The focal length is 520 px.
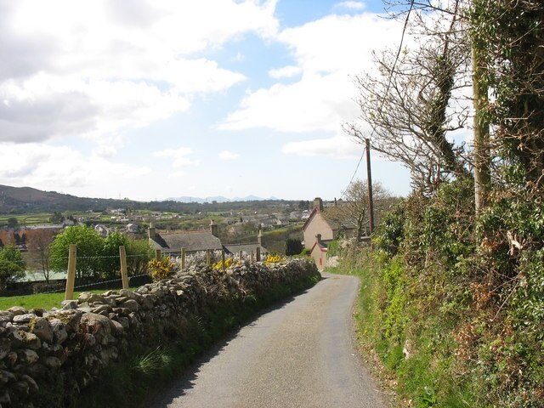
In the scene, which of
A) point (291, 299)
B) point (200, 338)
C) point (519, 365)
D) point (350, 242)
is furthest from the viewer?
point (350, 242)

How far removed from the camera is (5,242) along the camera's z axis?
51.0 metres

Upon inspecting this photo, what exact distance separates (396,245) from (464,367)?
8.23 meters

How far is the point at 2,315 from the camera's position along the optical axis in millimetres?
6742

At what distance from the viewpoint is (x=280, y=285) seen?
24203 mm

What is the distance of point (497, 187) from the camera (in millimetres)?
6715

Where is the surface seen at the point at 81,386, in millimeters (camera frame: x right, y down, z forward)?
(-2628, 2511, 7098)

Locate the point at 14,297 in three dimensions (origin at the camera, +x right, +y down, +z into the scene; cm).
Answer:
(-1134, 409, 2266)

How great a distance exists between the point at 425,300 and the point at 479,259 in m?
2.47

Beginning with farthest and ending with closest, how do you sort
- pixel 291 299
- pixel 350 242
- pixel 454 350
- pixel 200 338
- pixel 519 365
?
pixel 350 242 > pixel 291 299 > pixel 200 338 > pixel 454 350 > pixel 519 365

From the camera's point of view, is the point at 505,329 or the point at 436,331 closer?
the point at 505,329

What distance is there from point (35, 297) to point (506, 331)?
64.6 feet

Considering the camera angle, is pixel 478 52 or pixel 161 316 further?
pixel 161 316

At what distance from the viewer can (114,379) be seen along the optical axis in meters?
7.76

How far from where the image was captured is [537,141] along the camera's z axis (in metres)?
6.14

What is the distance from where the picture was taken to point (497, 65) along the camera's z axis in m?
6.59

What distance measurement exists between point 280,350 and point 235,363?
4.82 ft

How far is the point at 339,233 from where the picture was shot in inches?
2530

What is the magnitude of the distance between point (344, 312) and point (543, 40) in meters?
13.7

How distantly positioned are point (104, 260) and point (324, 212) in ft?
126

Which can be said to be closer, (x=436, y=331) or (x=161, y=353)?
(x=436, y=331)

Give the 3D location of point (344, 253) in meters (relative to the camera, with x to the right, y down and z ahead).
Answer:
(7.02, 4.80, 49.78)

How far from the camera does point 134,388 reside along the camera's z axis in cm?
822
